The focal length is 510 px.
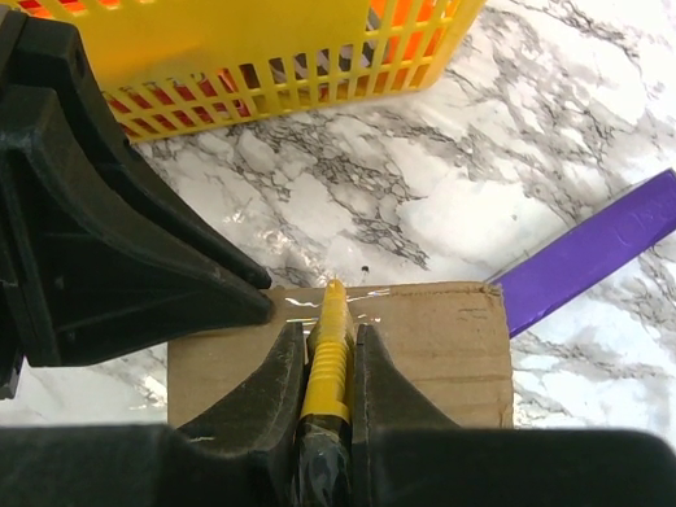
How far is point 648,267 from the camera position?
0.390 metres

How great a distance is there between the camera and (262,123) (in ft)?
1.383

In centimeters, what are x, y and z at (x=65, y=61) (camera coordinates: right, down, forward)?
(-7.3, -5.2, 14.1)

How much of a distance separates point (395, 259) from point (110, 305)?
0.828 feet

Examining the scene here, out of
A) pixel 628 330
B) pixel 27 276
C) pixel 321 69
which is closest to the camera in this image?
pixel 27 276

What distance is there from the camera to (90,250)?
0.161 metres

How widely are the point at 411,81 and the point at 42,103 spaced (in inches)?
12.16

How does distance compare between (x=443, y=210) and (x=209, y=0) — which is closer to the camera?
(x=209, y=0)

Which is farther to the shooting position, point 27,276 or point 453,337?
point 453,337

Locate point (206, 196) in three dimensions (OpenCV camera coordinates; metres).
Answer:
(-0.105, -0.046, 0.414)

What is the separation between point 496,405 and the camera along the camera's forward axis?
0.694 ft

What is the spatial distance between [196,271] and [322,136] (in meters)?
0.259

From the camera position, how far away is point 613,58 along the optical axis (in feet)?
1.377

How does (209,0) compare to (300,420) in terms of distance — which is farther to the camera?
(209,0)

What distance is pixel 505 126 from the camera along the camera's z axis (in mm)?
414

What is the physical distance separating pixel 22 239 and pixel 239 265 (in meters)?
0.081

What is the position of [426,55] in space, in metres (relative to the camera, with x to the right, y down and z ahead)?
(0.061, -0.136, 0.351)

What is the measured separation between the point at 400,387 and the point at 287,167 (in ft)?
1.105

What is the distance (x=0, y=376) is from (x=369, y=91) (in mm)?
310

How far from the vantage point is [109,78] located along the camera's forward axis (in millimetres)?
298

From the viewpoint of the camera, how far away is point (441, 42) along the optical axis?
0.330 metres

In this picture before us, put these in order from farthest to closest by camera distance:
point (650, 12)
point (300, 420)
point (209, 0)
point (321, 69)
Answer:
point (650, 12) > point (321, 69) > point (209, 0) > point (300, 420)

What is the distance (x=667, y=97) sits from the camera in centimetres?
41.2
